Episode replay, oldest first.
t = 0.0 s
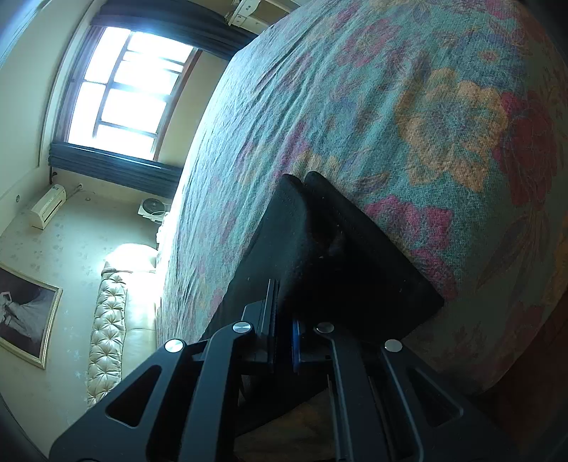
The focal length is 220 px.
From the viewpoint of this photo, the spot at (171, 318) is 27.2 inches away.
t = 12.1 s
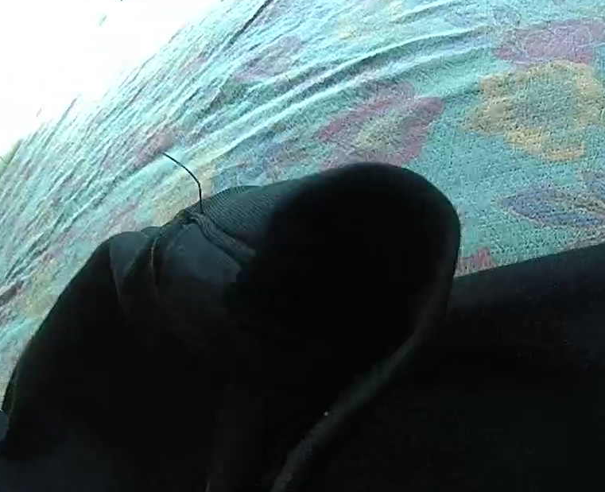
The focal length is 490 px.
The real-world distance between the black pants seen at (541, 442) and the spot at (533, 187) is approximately 4.5 inches.
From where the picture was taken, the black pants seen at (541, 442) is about 5.0 inches away.
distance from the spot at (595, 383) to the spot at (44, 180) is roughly 35.2 inches
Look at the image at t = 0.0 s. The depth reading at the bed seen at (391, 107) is 5.8 inches.
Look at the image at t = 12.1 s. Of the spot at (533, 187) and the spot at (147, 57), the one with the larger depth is the spot at (147, 57).
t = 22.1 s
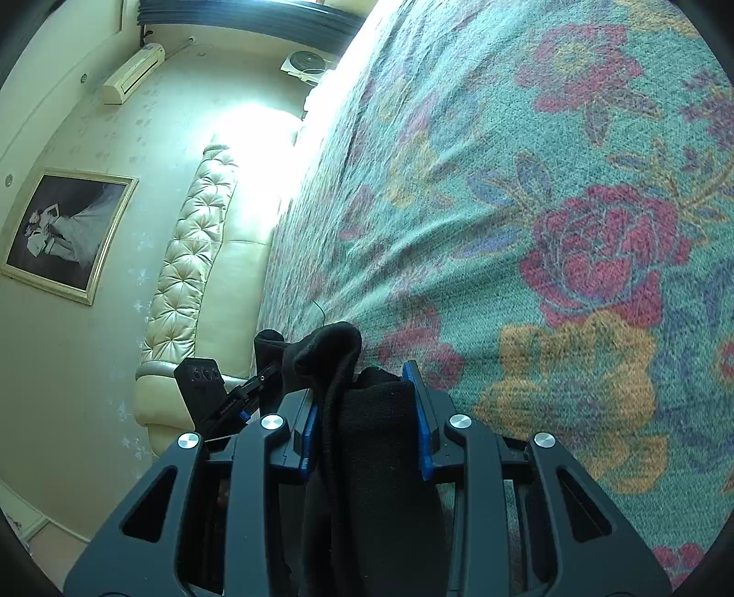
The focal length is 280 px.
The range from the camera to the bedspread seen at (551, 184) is 3.7 inches.
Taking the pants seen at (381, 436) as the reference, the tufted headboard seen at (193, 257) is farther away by 43.1 inches.
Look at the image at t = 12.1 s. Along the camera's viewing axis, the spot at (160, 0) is 46.6 inches out.
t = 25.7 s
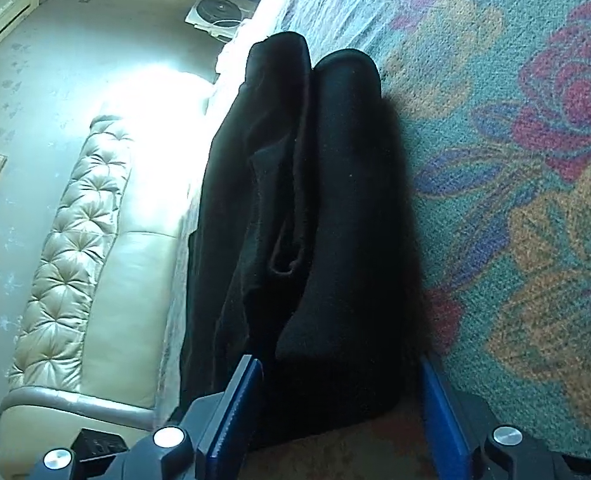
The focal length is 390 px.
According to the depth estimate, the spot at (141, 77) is 74.7 inches from the camera.
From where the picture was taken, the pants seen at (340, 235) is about 4.9 inches away.
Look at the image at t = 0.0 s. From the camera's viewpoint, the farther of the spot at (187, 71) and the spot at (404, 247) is the spot at (187, 71).
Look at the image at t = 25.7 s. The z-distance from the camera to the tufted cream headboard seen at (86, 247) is 52.5 inches.
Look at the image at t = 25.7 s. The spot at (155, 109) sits 68.9 inches from the camera.
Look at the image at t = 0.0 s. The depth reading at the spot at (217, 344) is 2.7 inches.
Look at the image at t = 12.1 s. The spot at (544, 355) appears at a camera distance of 5.5 inches.
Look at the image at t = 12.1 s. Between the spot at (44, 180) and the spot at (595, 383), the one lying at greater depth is the spot at (44, 180).
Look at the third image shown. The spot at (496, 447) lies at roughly 2.4 inches from the camera.
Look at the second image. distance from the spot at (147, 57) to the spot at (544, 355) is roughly 33.4 inches
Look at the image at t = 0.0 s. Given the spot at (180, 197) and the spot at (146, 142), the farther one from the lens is the spot at (146, 142).
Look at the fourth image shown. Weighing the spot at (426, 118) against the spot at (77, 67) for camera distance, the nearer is the spot at (426, 118).
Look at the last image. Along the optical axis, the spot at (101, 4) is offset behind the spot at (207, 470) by 94.3 inches.
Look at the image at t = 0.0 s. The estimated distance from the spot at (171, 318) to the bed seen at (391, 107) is 33.9 inches.
